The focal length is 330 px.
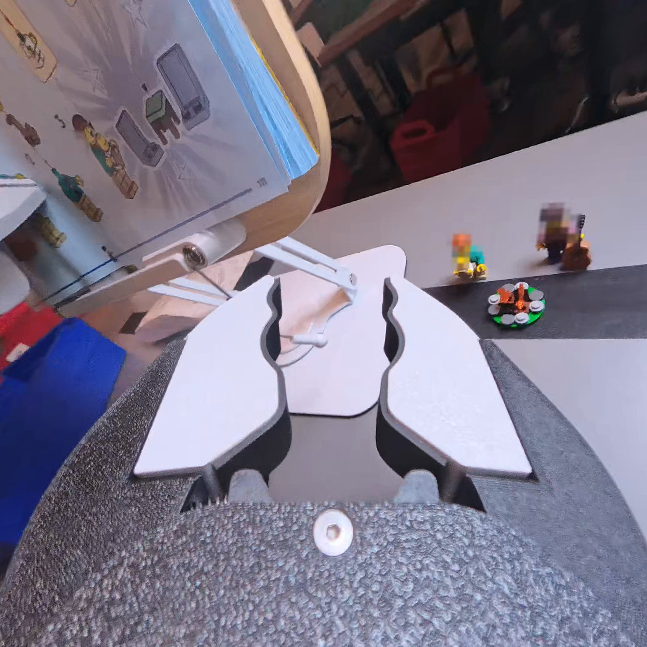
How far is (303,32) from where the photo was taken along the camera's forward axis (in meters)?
1.483

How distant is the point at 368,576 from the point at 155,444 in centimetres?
4.6

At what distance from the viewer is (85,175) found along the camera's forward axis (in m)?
0.155

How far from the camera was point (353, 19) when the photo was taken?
47.80 inches

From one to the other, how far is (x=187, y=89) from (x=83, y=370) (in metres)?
0.518

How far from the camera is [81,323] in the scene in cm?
52.4

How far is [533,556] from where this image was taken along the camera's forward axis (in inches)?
1.93

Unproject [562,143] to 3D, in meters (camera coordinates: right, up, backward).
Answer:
(0.199, 0.151, -0.258)

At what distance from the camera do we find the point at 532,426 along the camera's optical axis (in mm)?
70

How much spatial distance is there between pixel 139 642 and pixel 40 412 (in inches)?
20.12

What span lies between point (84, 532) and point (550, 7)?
2214 millimetres

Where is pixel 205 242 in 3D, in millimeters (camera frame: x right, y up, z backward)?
(-50, 36, -143)

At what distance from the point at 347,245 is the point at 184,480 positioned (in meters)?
0.327

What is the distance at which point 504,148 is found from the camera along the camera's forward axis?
1.346m

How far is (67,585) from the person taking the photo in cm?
5.2

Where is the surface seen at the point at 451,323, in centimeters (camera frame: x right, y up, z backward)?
(3.9, 0.1, -9.9)

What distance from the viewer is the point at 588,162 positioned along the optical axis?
0.772ft

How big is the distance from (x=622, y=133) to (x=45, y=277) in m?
0.418
